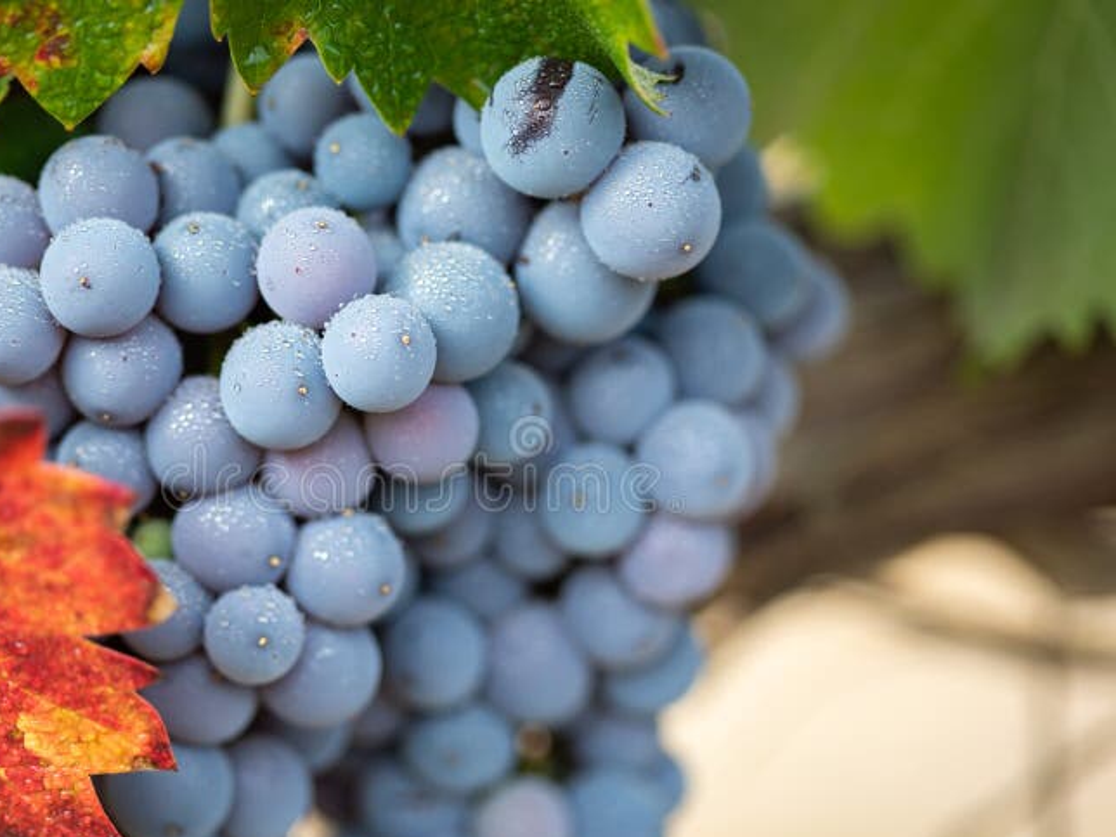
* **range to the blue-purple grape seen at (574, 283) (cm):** 22
